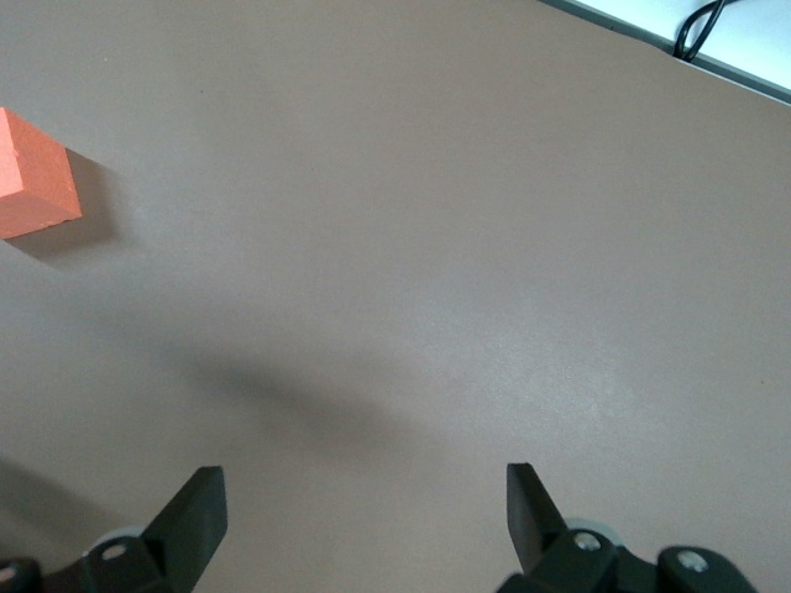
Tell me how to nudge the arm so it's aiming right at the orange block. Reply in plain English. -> The offset is 231 mm left and 118 mm up.
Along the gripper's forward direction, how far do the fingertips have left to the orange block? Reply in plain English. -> About 173 mm.
